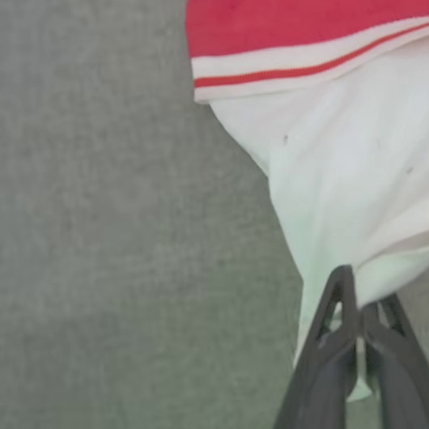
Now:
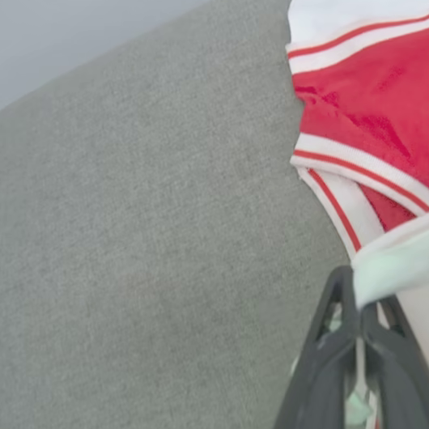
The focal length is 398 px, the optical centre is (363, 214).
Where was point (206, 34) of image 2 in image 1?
out of view
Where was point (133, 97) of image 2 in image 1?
out of view
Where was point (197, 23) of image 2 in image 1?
out of view
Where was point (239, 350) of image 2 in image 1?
[119, 128]
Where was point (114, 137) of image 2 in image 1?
out of view
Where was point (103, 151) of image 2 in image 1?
out of view
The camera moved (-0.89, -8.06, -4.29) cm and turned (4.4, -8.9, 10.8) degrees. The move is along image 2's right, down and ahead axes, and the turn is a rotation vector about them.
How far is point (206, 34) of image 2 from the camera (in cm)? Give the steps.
In image 1: out of view, so can't triangulate
Estimated depth ≈ 30.4 cm
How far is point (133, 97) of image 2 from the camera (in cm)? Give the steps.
In image 1: out of view, so can't triangulate
Estimated depth ≈ 29.6 cm
